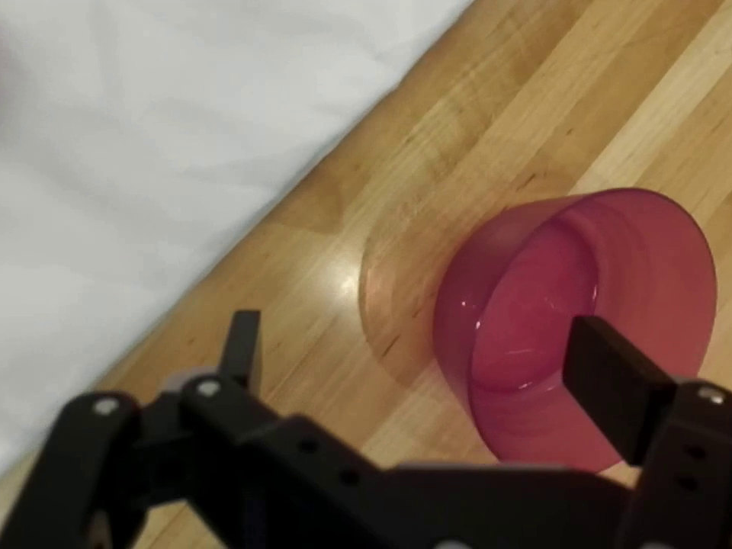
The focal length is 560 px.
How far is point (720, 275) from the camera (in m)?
0.310
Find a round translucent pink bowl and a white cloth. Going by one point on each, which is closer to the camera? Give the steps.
Round translucent pink bowl: pixel (600, 254), depth ~ 27.0 cm
White cloth: pixel (27, 227), depth ~ 18.4 cm
Depths: 18.4 < 27.0
Closer to the camera: white cloth
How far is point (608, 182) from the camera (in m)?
0.269
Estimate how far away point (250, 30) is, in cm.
19.1
